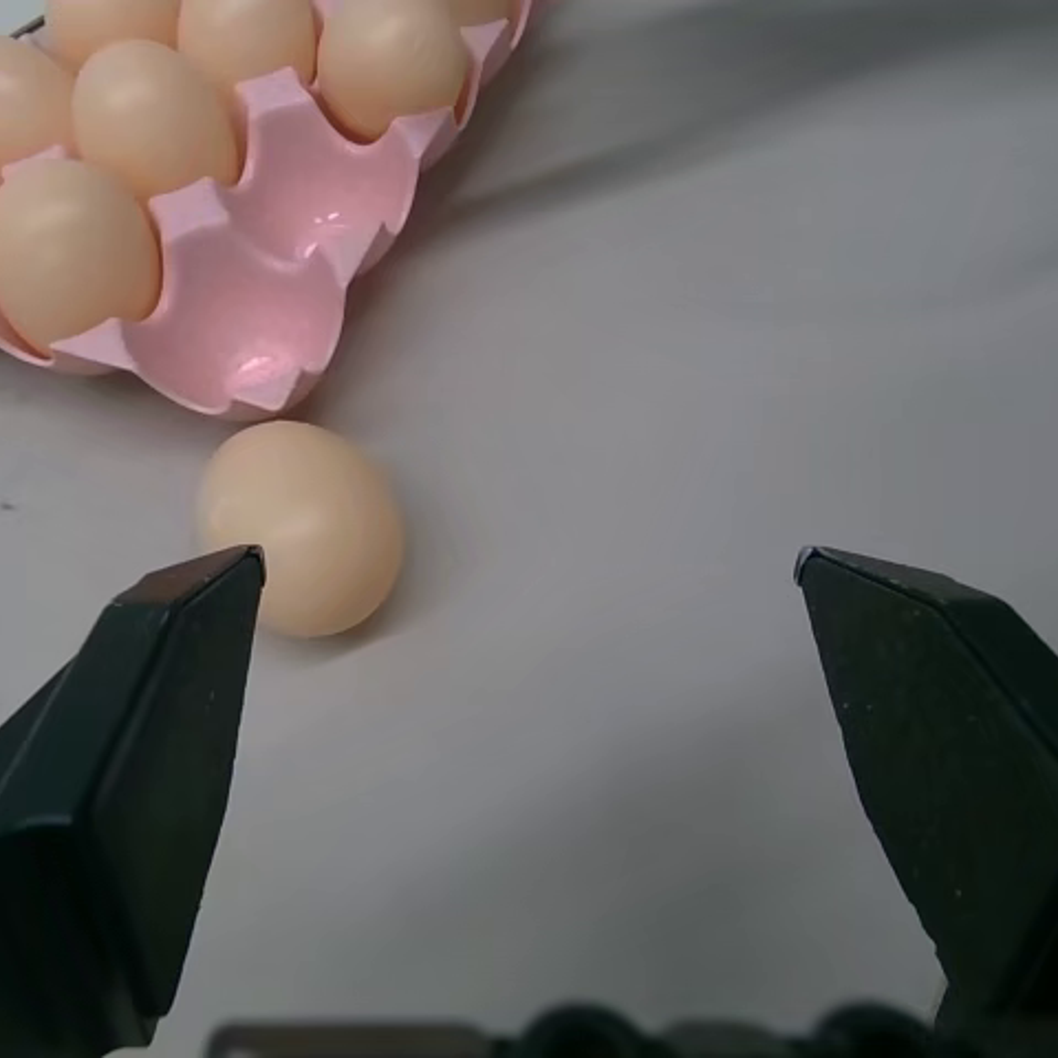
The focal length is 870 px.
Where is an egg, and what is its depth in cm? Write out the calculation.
Position in the image: (289, 490)
Edges: (240, 433), (368, 615)
Size in the image = sqrt((368 - 240)^2 + (615 - 433)^2) = 223 px
Physical size: about 4.3 cm
Depth = focal length * physical size / size in the image = 870 * 4.3 / 223 = 16.8 cm
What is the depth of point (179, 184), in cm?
21.2
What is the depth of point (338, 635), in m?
0.179
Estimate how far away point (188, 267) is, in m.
0.204
